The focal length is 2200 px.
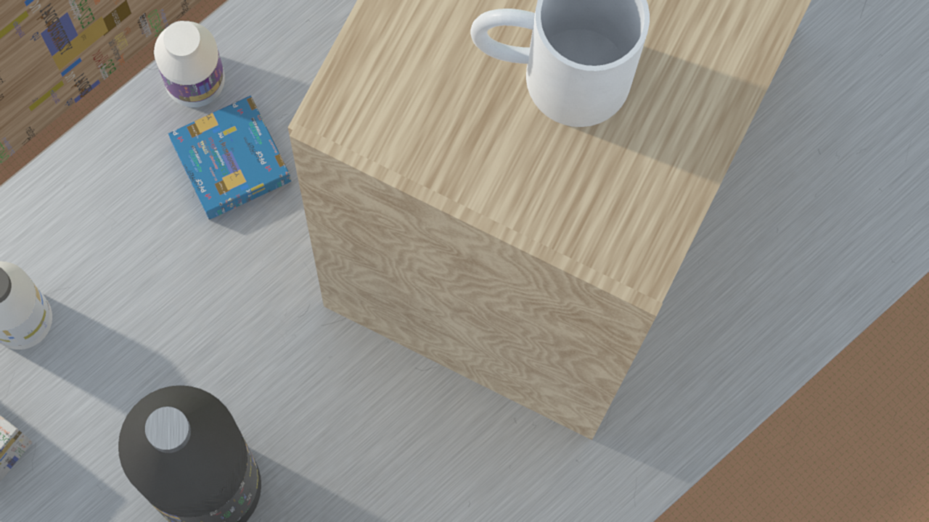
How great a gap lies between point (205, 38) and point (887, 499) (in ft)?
4.28

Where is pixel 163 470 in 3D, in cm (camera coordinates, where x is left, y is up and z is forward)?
(21.3, -14.8, 155.8)

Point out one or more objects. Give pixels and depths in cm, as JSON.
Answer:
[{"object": "bottle", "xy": [189, 457], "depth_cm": 155.3}]

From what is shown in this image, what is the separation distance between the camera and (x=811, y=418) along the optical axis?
2797mm

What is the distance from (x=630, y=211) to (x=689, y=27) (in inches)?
4.96

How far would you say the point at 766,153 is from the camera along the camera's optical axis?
1902 millimetres

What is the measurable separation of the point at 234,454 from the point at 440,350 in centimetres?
25.6

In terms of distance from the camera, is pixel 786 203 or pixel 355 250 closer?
pixel 355 250

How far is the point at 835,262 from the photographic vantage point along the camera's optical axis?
6.170 ft

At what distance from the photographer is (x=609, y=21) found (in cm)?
135.2

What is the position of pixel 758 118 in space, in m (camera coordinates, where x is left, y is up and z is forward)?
(-0.255, 0.124, 1.909)

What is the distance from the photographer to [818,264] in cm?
188.0

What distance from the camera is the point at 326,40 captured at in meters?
1.92

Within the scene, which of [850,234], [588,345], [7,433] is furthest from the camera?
[850,234]

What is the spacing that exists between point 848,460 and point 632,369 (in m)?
1.00

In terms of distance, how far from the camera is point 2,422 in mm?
1762

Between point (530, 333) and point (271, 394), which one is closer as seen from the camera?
point (530, 333)

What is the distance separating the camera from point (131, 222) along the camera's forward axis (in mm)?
1876
